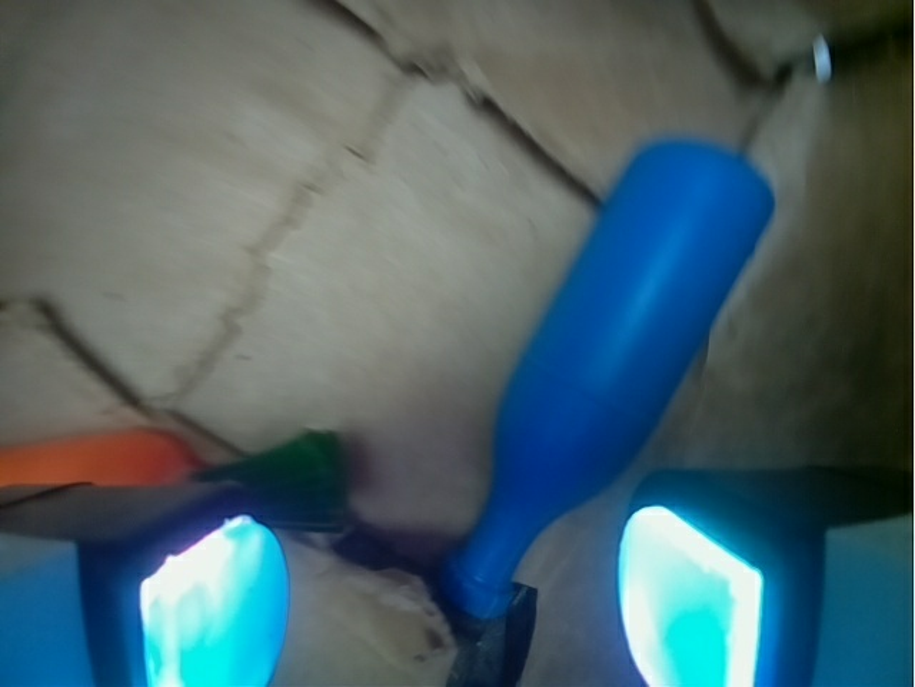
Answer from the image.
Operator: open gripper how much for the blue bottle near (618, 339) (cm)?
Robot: Somewhere near 3.2cm.
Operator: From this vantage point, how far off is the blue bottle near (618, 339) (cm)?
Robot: The blue bottle near (618, 339) sits about 9.3cm away.
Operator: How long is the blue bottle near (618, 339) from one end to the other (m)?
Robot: Looks like 0.115m.
